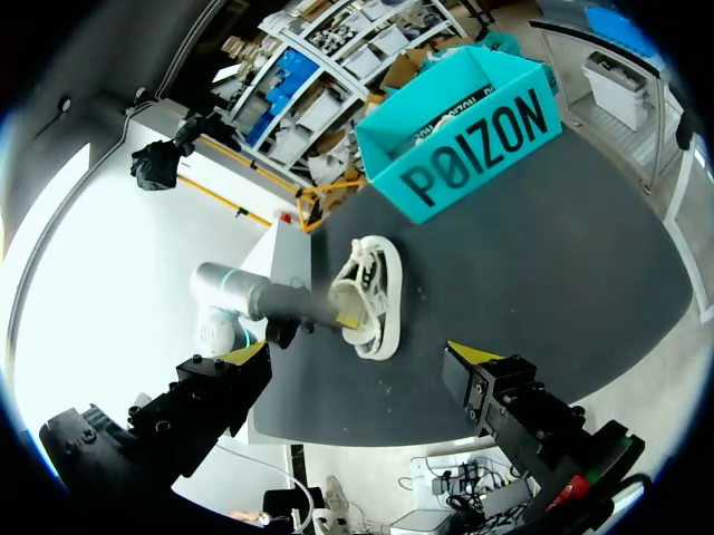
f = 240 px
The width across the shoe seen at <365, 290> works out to 0.13 metres.
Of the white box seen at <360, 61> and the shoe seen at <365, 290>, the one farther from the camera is the white box.
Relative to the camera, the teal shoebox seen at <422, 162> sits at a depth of 0.36 metres.
